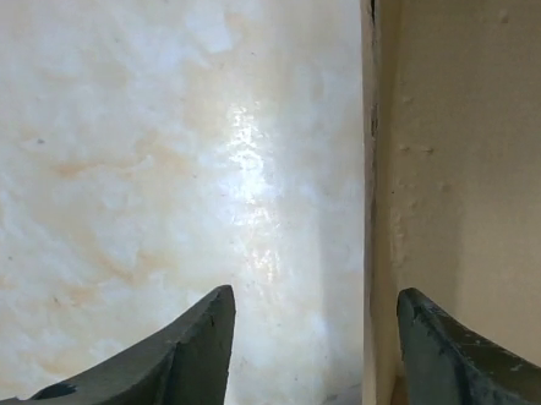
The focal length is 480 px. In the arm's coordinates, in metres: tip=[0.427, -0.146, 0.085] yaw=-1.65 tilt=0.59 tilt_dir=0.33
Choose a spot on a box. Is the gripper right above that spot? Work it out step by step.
Box: pixel (534, 82)
Going straight down, the gripper lands at: (360, 237)
Offset right in the image ≈ 0.062 m
Offset up in the image ≈ 0.064 m
Image right, in the arm's axes = (cos(yaw), sin(yaw)) = (cos(-1.65), sin(-1.65)) = (-0.079, -0.997)
Image up, in the arm's axes = (-sin(yaw), cos(yaw)) = (0.997, -0.079)
Move = offset right × image right + offset up × image up = 0.062 × (-0.079, -0.997) + 0.064 × (0.997, -0.079) = (0.059, -0.067) m
Goal = tip + move = (0.427, -0.146) + (0.059, -0.067) = (0.486, -0.213) m
Distance to move = √(0.059² + (-0.067)²) = 0.089 m
Lined up (within 0.02 m)? 0.089 ≥ 0.02, so no
